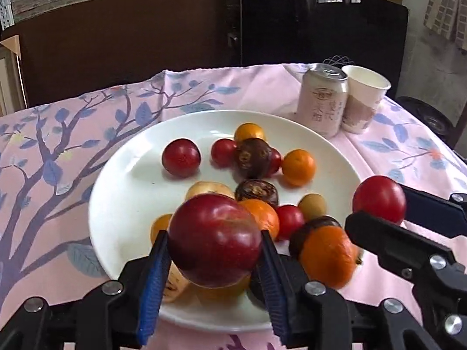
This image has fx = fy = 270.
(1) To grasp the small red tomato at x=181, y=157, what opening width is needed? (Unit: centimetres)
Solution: 3.8 centimetres.
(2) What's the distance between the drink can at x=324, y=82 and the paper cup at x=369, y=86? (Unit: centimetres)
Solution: 6.6 centimetres.
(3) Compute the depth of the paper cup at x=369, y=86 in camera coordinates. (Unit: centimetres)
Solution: 28.8 centimetres.
